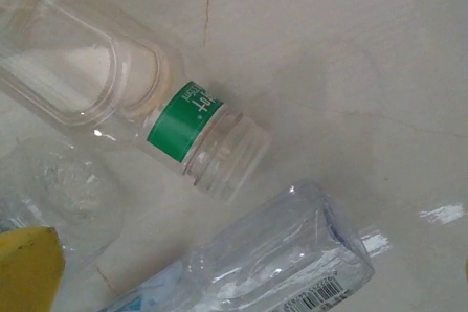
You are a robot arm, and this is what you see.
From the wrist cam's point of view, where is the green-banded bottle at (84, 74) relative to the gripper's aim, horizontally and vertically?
76 mm left, then 5 mm up
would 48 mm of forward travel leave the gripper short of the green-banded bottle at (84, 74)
yes
